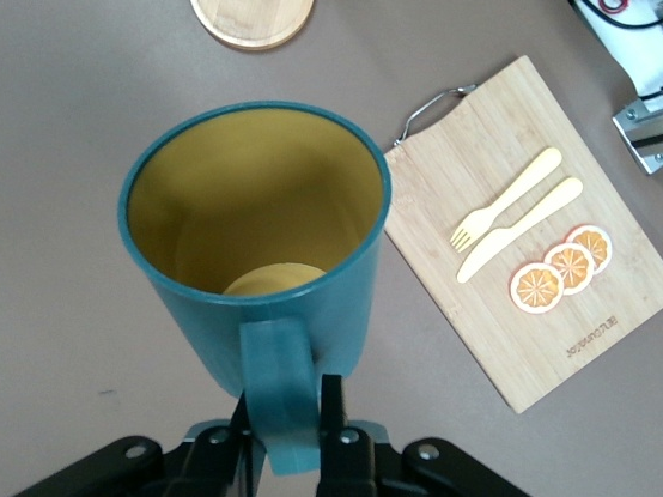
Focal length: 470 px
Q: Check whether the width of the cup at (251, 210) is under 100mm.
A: Yep.
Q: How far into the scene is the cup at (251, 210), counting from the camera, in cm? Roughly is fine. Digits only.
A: 18
